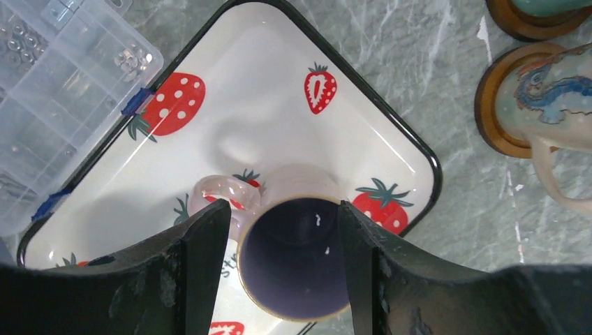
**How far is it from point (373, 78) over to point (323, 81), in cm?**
The distance is about 4.9 centimeters.

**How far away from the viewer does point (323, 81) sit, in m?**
I'd say 0.278 meters.

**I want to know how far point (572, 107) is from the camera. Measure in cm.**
Estimated at 20.8 centimeters.

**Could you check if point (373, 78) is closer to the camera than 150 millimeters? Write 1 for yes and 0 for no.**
0

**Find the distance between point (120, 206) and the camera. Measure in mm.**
It's roughly 288 millimeters from the lens.

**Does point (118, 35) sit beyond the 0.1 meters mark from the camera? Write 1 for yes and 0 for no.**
1

